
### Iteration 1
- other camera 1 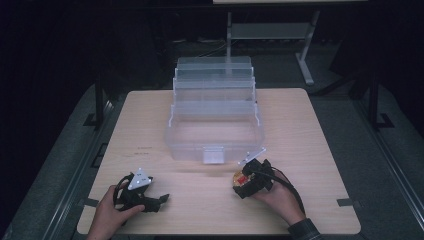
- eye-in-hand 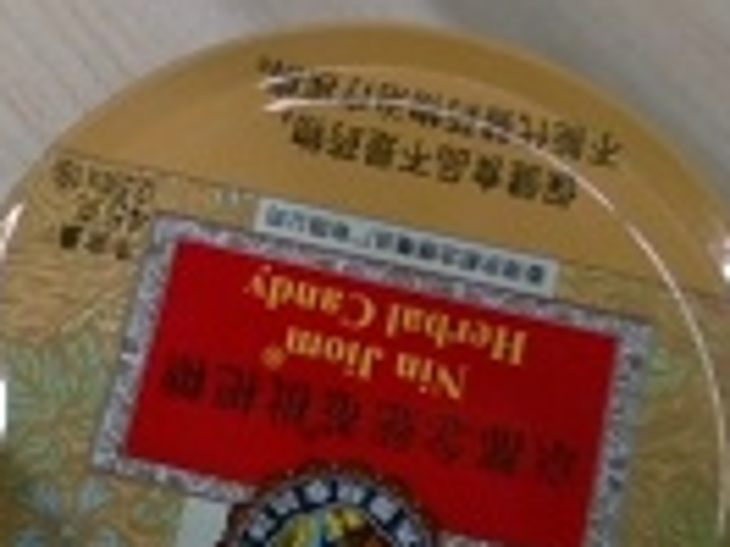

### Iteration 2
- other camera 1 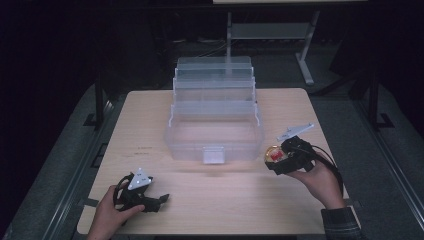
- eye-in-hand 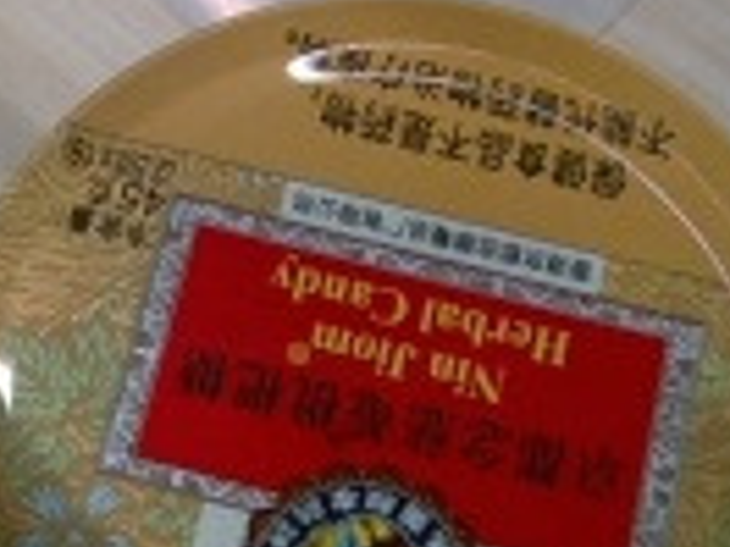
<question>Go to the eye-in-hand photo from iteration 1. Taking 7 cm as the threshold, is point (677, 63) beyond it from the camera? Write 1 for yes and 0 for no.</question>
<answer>1</answer>
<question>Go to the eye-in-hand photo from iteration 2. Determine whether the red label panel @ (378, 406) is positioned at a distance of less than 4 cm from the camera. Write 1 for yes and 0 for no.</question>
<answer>0</answer>
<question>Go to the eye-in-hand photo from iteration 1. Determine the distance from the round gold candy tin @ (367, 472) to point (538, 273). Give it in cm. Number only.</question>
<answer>2.1</answer>
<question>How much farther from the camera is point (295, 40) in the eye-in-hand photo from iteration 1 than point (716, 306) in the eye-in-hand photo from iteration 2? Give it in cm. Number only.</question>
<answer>2.2</answer>
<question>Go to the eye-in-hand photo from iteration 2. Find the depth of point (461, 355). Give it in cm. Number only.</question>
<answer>7.7</answer>
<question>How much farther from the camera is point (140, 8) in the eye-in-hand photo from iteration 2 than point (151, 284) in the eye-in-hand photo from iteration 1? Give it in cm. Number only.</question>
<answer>12.9</answer>
